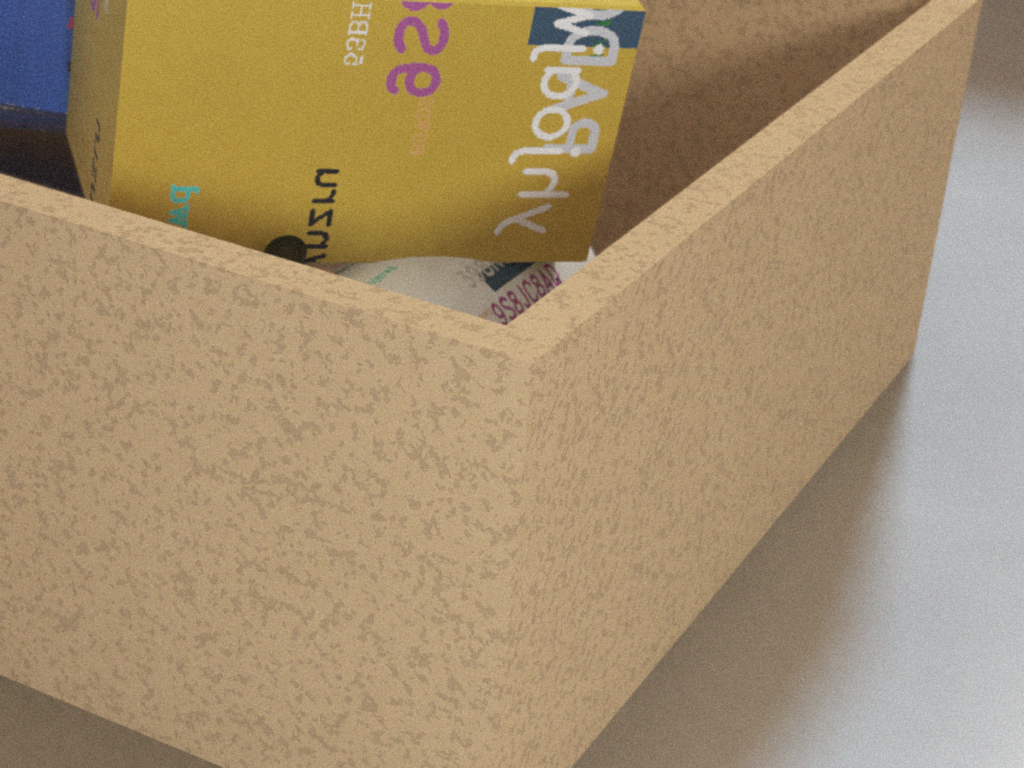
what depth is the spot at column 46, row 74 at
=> About 55.3 cm
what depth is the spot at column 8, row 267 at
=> About 42.6 cm
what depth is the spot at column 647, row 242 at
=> About 42.8 cm
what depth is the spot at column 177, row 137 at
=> About 49.5 cm
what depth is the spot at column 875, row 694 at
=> About 49.8 cm
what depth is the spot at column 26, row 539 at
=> About 45.5 cm
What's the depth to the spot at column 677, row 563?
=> About 49.4 cm
